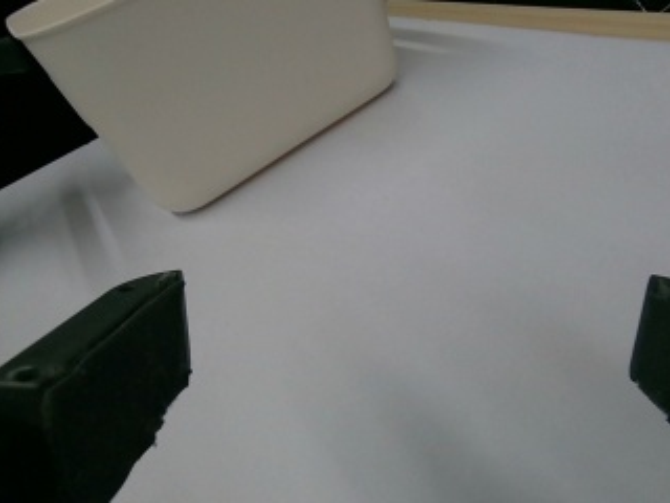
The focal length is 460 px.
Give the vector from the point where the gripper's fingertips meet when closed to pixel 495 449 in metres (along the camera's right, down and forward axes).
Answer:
(0.045, 0.066, 0.056)

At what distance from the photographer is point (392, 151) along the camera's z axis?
336 millimetres

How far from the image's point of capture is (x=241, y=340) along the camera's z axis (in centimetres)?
25.3

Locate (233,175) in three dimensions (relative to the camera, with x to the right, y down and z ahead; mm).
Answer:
(-78, -59, 356)

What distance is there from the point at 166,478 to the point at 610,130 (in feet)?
1.02

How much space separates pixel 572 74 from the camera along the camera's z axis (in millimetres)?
330

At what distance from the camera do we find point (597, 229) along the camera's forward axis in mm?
223

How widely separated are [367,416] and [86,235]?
0.31m

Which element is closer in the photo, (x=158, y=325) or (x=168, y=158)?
(x=158, y=325)

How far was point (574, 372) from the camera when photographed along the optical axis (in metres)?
0.18

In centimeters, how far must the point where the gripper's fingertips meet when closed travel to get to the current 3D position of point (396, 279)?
13.5

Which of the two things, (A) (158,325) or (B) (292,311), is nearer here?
(A) (158,325)

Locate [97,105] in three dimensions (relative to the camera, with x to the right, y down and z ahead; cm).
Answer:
(-14.8, -9.1, 29.1)

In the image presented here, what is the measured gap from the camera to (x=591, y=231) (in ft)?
0.73

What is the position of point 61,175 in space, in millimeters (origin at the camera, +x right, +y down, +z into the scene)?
(-300, -84, 517)

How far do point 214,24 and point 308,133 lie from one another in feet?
0.36

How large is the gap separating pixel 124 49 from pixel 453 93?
24.0cm

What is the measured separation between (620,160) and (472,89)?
146 millimetres

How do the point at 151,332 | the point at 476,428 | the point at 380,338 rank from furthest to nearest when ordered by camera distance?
the point at 380,338 → the point at 476,428 → the point at 151,332

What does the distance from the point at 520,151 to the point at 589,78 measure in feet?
0.31

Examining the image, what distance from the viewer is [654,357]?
75 mm

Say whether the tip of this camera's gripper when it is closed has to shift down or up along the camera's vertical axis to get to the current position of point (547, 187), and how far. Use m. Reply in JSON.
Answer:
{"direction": "up", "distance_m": 0.046}

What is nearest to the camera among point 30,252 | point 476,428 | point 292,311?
point 476,428

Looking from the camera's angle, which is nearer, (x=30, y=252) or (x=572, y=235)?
(x=572, y=235)

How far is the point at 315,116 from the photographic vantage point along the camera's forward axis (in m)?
0.37

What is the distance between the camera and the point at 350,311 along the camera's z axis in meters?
0.24

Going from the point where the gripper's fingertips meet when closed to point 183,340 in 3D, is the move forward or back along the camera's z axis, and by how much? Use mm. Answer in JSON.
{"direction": "back", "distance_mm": 21}
